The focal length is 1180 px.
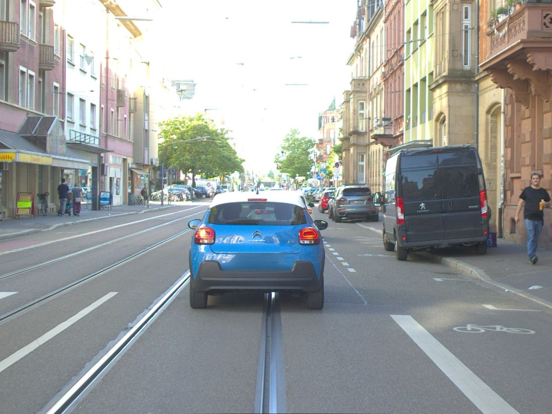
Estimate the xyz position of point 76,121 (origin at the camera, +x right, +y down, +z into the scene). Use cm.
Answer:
(-1072, -455, 6367)

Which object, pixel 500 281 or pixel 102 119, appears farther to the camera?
pixel 102 119

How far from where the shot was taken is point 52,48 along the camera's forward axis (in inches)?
2260

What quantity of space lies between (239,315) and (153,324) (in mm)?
1237

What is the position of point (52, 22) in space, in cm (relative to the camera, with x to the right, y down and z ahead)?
(-1109, -907, 5862)

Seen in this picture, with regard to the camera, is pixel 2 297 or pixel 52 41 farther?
pixel 52 41

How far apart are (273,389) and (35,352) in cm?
277

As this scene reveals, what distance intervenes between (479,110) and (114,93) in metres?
43.5

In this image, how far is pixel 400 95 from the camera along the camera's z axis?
6859 centimetres

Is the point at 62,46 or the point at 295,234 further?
the point at 62,46

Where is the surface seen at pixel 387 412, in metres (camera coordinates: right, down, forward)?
(0.78, 1.42, 8.24)

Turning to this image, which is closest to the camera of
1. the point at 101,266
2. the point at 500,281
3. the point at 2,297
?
the point at 2,297

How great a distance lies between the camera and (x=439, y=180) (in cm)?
2603

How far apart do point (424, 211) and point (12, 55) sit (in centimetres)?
2903

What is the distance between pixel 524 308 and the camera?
52.4 feet

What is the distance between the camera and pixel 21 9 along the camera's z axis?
51002 millimetres

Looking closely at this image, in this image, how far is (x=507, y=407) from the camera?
848cm

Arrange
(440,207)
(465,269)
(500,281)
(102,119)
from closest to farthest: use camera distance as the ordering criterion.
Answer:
(500,281)
(465,269)
(440,207)
(102,119)

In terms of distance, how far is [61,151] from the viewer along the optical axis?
5213 cm

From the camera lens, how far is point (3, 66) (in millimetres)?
47570

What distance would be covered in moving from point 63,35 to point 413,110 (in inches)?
727

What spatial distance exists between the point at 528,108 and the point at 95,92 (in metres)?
40.9

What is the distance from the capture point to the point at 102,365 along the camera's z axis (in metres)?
10.2
